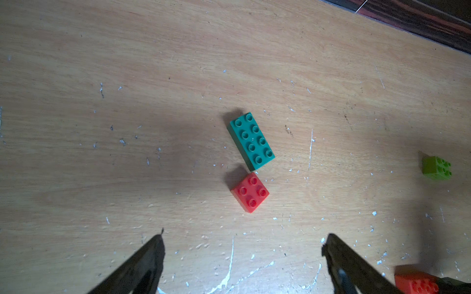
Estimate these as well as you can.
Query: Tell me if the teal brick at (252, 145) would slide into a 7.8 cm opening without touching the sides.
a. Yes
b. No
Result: a.
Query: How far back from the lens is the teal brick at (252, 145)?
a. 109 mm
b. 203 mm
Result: b.
